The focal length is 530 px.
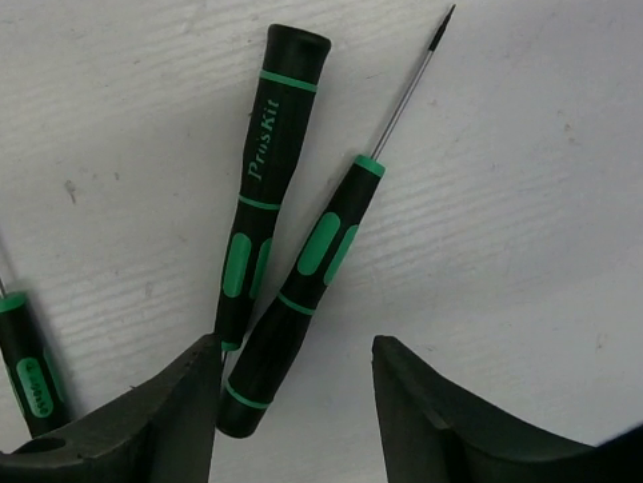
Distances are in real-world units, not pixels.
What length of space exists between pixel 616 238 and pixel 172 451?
161 mm

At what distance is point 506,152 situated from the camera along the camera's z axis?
169 millimetres

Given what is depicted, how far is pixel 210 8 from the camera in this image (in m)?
0.149

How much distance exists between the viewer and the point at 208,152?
158mm

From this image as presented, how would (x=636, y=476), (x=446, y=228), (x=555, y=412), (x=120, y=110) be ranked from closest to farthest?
(x=636, y=476)
(x=120, y=110)
(x=446, y=228)
(x=555, y=412)

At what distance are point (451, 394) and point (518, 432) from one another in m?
0.020

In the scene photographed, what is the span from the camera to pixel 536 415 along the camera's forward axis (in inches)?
7.72

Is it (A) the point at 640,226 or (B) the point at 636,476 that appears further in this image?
(A) the point at 640,226

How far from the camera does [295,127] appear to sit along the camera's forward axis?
0.147 meters

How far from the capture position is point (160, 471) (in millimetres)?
82

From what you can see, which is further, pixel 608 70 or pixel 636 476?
pixel 608 70

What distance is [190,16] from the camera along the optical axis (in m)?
0.149

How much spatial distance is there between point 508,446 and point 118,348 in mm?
136

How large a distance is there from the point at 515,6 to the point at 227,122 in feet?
0.299

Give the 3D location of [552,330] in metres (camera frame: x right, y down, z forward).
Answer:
(0.082, 0.032, 0.187)

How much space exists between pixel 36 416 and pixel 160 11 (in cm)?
12.9

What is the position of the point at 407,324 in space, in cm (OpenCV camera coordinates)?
(2.9, 2.9, 18.0)

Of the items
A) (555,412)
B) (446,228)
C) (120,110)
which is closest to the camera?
(120,110)

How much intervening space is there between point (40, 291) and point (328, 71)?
0.370 ft

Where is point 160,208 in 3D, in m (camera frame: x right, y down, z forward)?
(-0.050, -0.010, 0.161)

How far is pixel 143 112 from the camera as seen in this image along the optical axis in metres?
0.153

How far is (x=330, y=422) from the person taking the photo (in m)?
0.187

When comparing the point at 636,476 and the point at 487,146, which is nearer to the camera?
the point at 636,476
